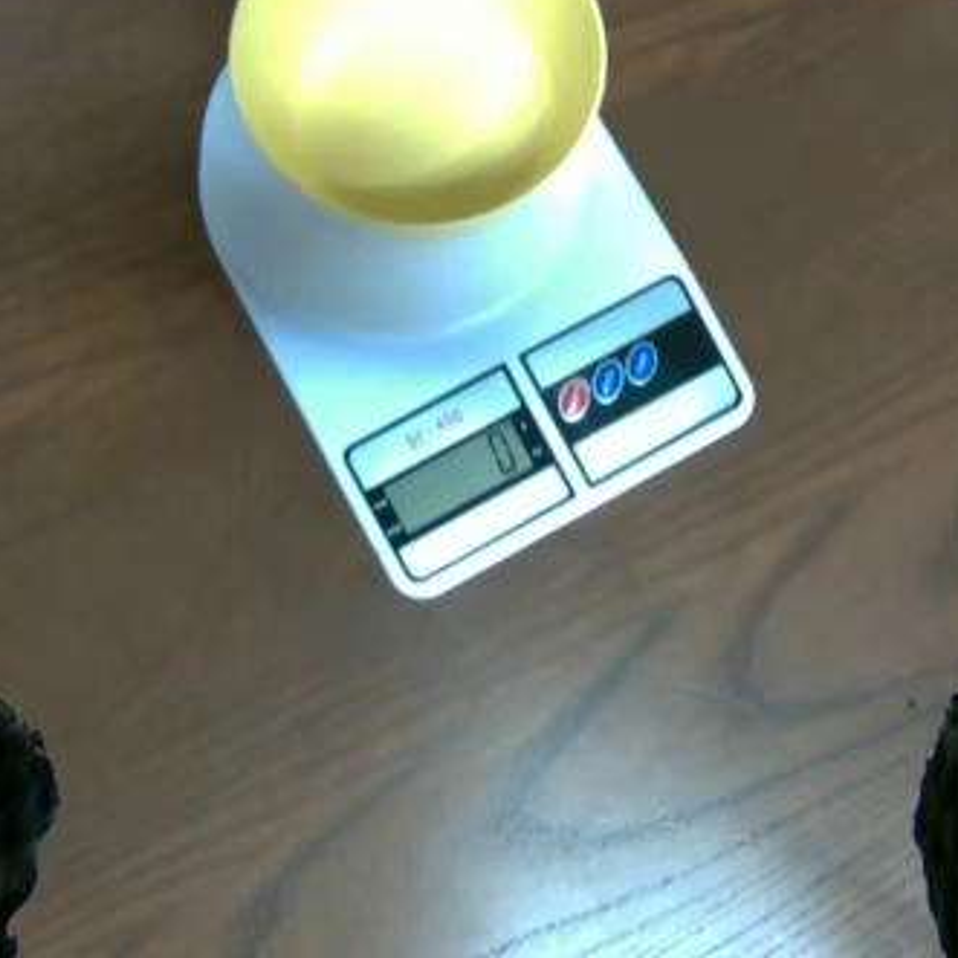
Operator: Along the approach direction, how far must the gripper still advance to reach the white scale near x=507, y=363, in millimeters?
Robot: The white scale near x=507, y=363 is 251 mm ahead.
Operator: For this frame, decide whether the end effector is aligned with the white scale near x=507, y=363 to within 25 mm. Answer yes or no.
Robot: No.
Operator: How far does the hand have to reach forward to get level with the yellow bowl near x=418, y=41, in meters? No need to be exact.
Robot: 0.29 m.
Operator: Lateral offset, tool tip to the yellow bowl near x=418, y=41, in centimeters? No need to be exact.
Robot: Maybe 3 cm left.
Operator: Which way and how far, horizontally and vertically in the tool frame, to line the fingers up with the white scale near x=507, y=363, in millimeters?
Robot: It's 5 mm right and 55 mm down.
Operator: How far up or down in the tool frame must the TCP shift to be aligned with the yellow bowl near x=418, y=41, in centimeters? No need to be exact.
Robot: Shift 5 cm up.
